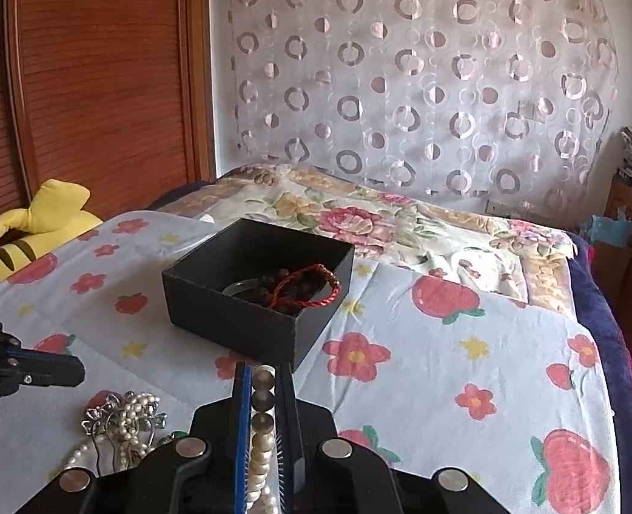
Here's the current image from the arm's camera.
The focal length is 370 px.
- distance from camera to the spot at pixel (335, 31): 1.84 metres
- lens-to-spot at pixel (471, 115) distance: 1.81 metres
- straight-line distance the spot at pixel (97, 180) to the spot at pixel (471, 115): 1.81 metres
